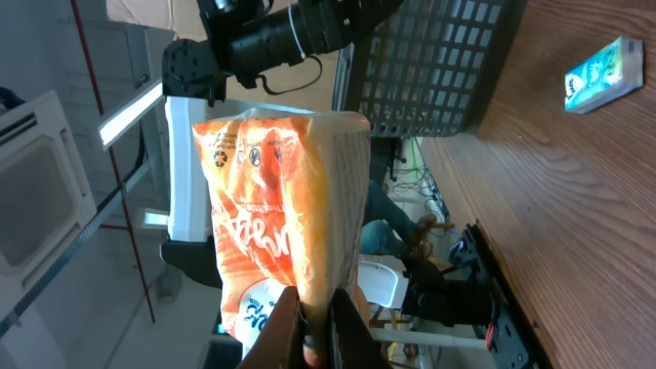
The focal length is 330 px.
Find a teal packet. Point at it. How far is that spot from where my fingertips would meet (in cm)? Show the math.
Where the fingertips would meet: at (324, 305), depth ≈ 9.5 cm
Teal packet: at (607, 77), depth ≈ 33.7 cm
Forward = object depth - fingertip depth = 33.7 - 9.5 = 24.2 cm
Right of the fingertips ≈ 28.9 cm
Down from the fingertips ≈ -14.3 cm
Distance = √(forward² + right² + down²) = √(24.2² + 28.9² + (-14.3)²) = 40.3 cm
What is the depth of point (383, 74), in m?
0.577
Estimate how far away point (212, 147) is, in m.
0.104
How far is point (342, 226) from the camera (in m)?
0.081
